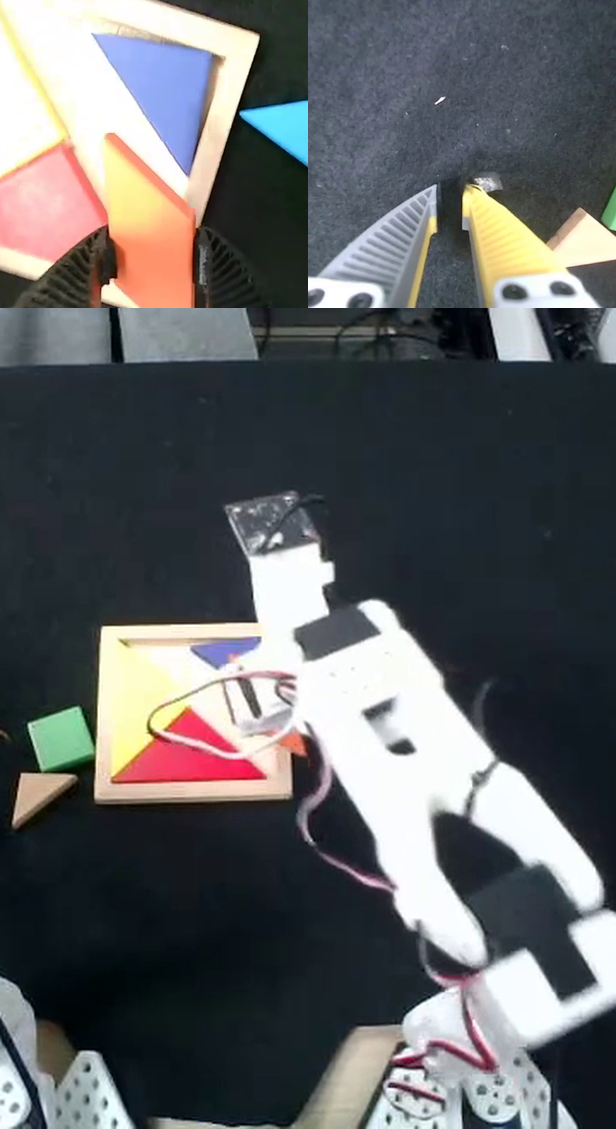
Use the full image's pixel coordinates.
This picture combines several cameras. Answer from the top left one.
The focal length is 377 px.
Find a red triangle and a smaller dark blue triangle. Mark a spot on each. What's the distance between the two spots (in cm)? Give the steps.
Red triangle: pixel (16, 208), depth ≈ 16.4 cm
Smaller dark blue triangle: pixel (158, 86), depth ≈ 14.6 cm
Offset across the image ≈ 7.8 cm
Depth offset = 16.4 − 14.6 = 1.8 cm
Straight-line distance = √(offset across the image² + depth offset²) = √(7.8² + 1.8²) = 8.0 cm
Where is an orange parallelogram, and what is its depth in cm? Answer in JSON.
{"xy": [147, 213], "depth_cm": 12.5}
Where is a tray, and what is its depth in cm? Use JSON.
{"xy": [230, 102], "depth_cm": 14.6}
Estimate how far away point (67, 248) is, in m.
0.164
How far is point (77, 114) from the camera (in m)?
0.156
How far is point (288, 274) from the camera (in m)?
0.163
